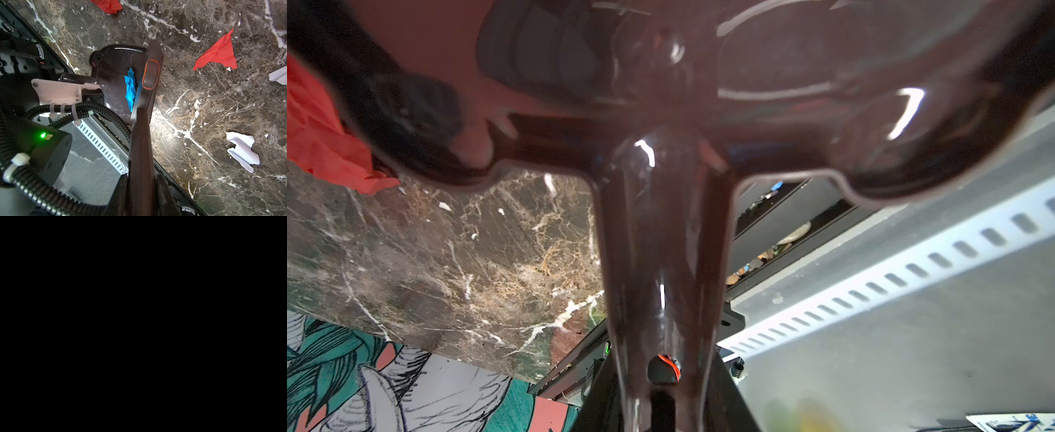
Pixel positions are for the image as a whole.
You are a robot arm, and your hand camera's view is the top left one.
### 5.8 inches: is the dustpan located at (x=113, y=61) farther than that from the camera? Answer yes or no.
Yes.

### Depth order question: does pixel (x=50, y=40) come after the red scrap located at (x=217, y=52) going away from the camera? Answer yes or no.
Yes.

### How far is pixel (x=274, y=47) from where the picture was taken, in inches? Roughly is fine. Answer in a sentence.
In this image, the depth of pixel (x=274, y=47) is roughly 8 inches.

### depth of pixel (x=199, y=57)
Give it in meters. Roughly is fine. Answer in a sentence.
Measured from the camera, pixel (x=199, y=57) is 0.24 meters away.

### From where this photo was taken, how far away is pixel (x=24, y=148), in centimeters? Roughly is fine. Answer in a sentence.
Pixel (x=24, y=148) appears at a camera distance of 9 centimeters.

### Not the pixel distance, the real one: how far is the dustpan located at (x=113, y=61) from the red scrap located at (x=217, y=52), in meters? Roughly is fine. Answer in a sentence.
The actual distance between the dustpan located at (x=113, y=61) and the red scrap located at (x=217, y=52) is close to 0.20 meters.

